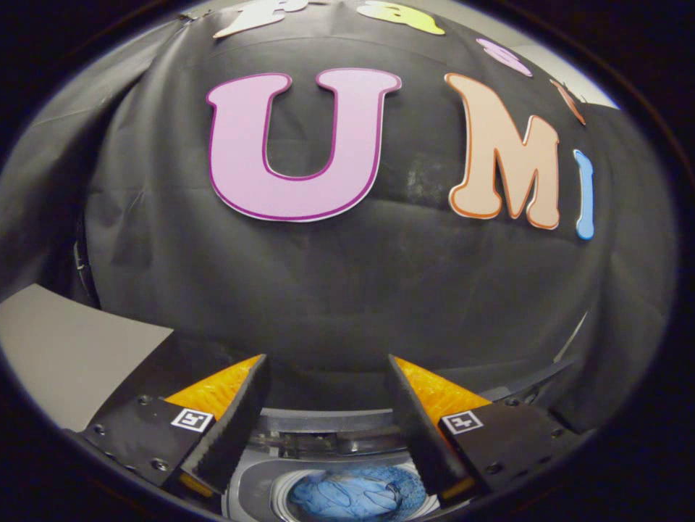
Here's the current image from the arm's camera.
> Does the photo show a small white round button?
No
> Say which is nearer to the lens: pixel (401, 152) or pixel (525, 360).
Pixel (401, 152)
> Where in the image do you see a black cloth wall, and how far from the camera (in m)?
(331, 290), 0.38 metres
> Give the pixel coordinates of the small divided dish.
No small divided dish in this image
